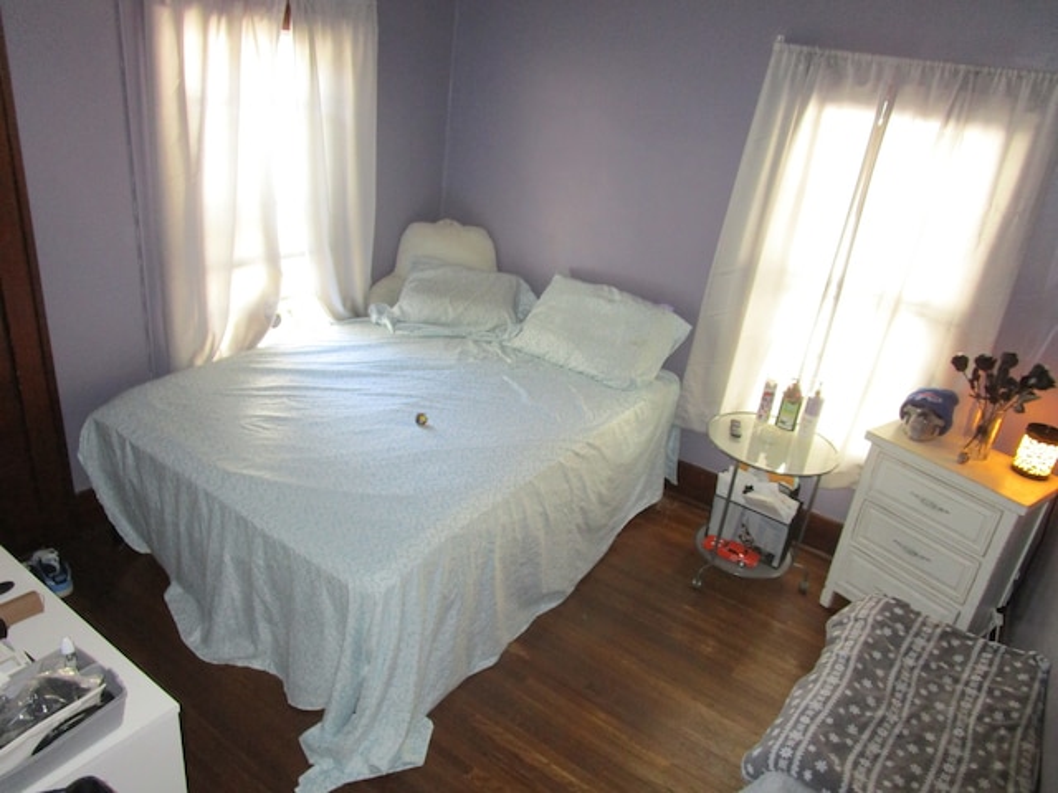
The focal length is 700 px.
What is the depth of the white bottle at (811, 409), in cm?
268.4
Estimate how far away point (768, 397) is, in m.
2.791
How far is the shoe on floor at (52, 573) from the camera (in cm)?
222.5
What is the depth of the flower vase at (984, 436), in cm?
228.7
